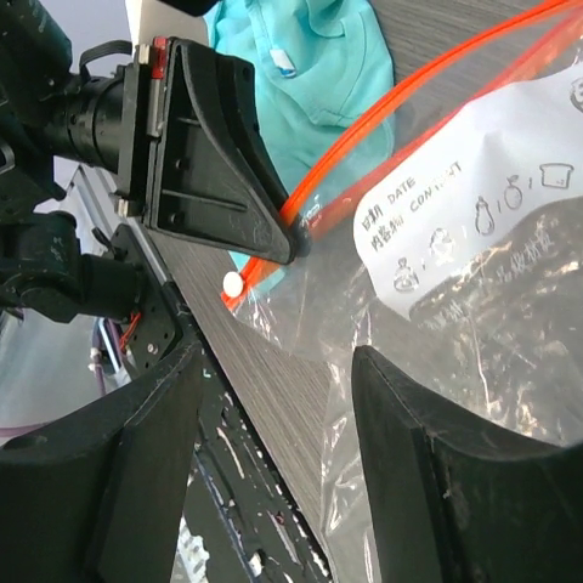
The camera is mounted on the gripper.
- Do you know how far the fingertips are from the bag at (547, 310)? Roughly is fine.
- 7 in
